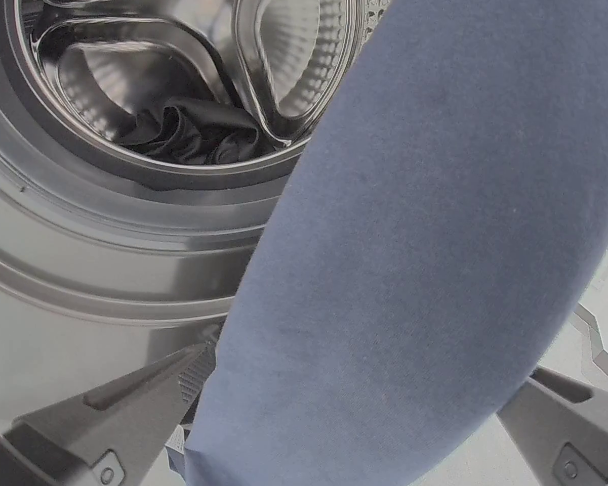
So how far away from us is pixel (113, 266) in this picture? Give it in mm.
143
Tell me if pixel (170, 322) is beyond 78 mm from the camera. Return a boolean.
true
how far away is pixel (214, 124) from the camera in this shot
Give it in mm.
242
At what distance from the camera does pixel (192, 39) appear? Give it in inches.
11.0
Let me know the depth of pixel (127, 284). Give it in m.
0.155
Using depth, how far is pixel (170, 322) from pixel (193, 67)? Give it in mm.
327
